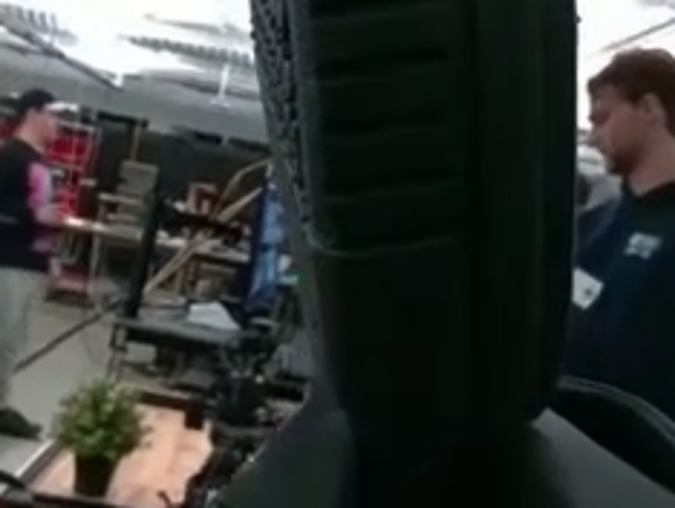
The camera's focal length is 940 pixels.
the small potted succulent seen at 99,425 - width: 16.0 cm.
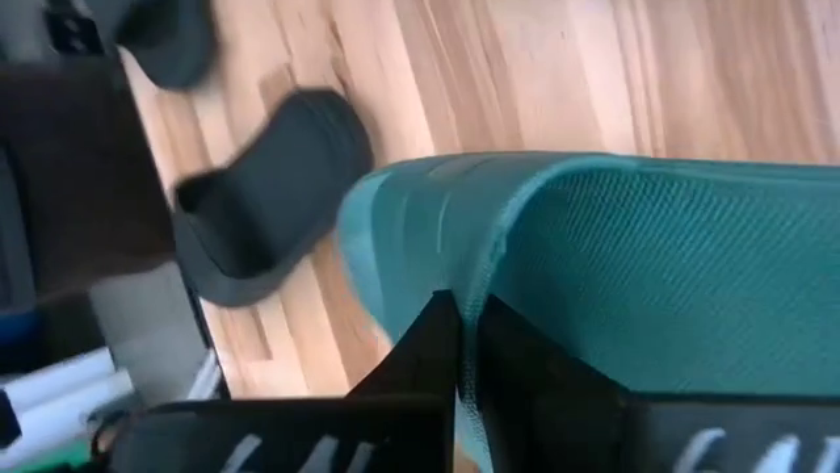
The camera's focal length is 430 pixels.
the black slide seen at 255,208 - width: 8.0 cm.
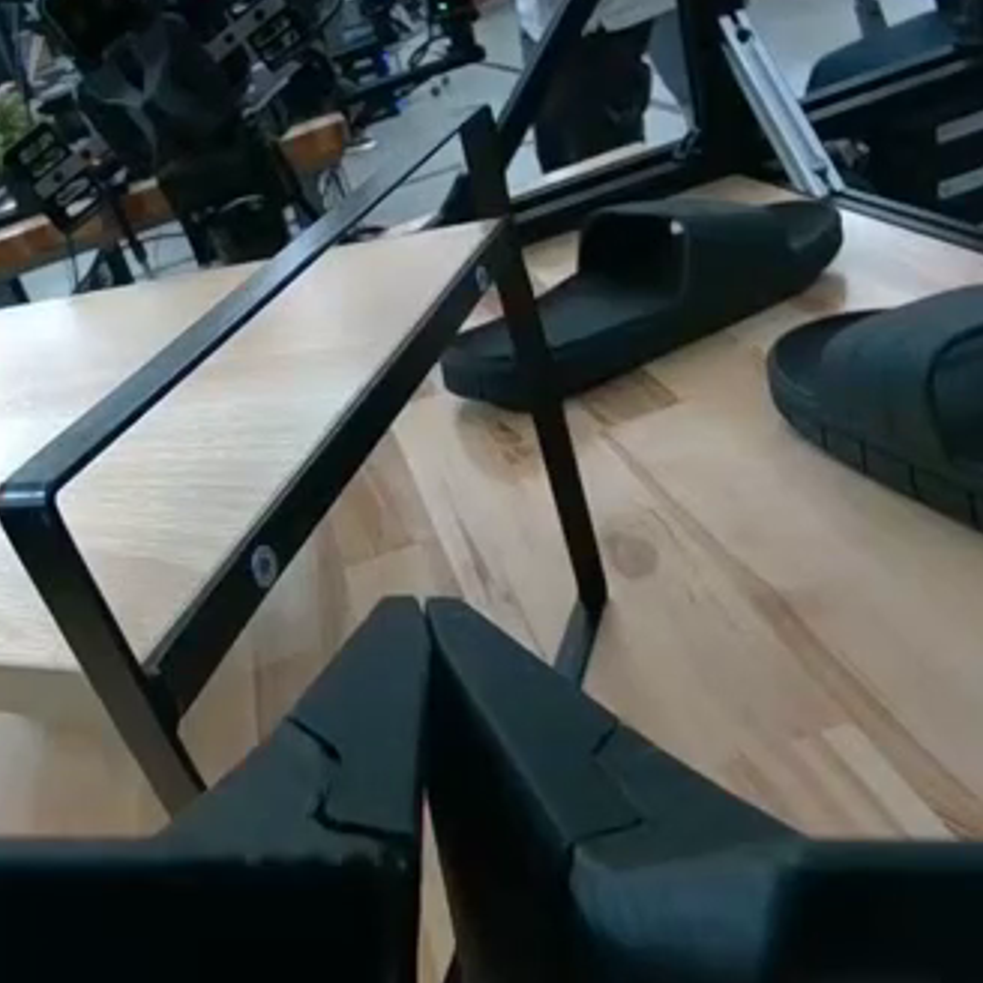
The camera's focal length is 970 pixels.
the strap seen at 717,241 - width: 4.5 cm.
